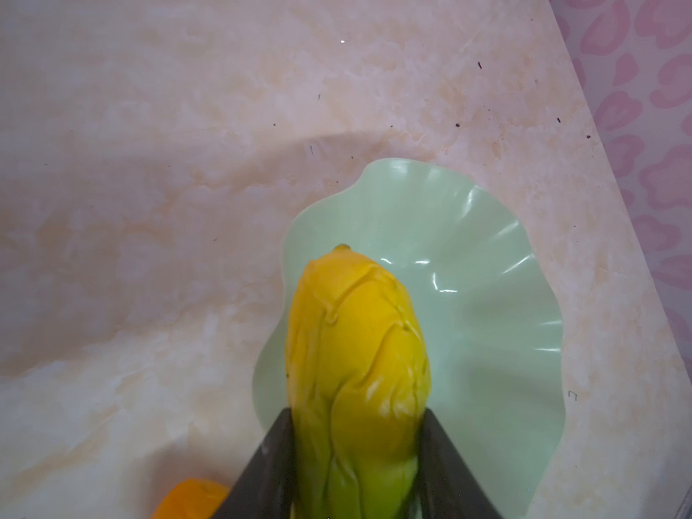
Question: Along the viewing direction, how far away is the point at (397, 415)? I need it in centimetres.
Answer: about 7.8 cm

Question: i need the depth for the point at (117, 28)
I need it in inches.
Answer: about 7.9 in

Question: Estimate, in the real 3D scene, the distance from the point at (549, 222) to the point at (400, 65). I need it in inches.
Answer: about 9.6 in

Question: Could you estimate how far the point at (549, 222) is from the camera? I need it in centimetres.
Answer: about 34.3 cm

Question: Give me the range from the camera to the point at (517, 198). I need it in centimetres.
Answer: about 32.8 cm

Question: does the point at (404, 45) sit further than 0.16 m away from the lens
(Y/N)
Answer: Y

